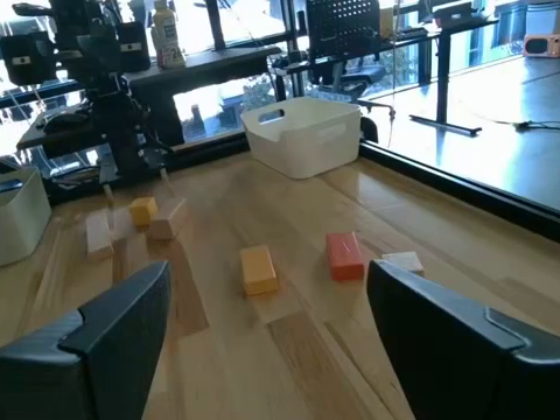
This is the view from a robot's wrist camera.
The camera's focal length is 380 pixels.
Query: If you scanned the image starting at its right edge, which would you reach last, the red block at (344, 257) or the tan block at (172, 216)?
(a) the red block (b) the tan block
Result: b
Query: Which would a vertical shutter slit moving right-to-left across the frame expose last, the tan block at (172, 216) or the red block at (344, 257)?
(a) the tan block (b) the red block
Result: a
